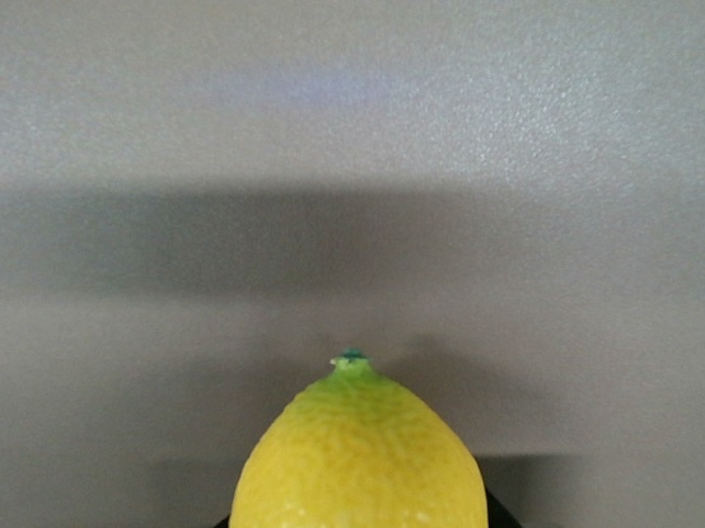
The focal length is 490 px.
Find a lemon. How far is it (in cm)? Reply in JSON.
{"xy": [360, 501], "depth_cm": 9.2}
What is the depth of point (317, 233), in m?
0.133
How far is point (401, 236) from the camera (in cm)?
13.3
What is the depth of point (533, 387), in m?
0.143
